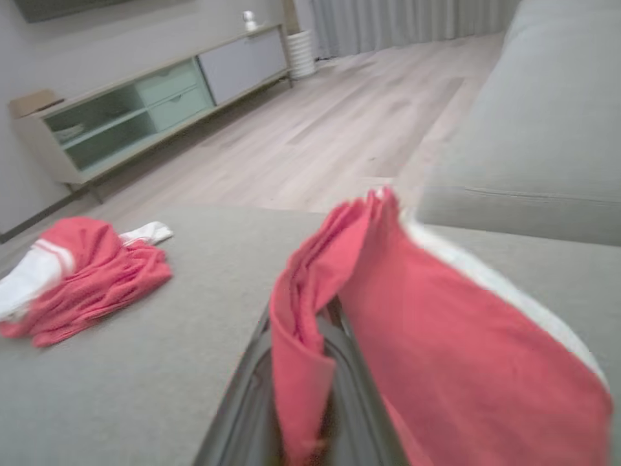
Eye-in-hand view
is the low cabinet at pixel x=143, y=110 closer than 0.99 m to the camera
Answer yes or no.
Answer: No.
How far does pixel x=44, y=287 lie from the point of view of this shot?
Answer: I'd say 0.31 m.
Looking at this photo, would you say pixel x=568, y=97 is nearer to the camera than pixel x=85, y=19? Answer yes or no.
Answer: Yes.
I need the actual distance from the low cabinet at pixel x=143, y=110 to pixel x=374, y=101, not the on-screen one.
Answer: About 1.35 m apart.
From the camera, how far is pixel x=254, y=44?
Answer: Depth: 2.44 m.
